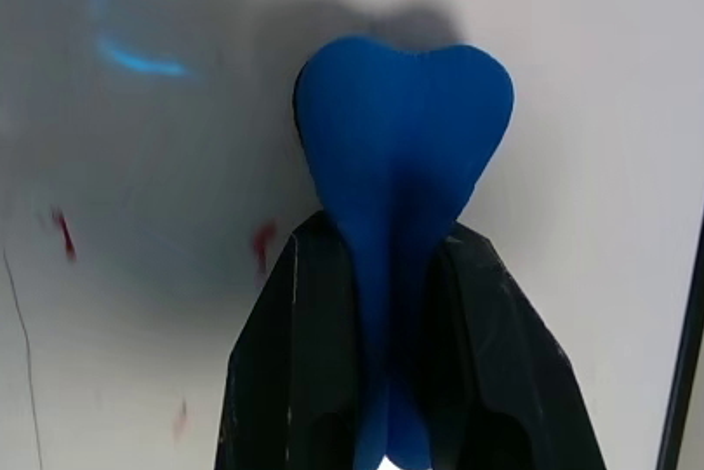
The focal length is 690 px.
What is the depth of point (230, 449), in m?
0.07
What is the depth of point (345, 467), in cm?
7.9
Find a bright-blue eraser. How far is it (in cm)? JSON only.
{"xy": [398, 147], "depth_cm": 10.9}
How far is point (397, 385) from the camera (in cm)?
11.5
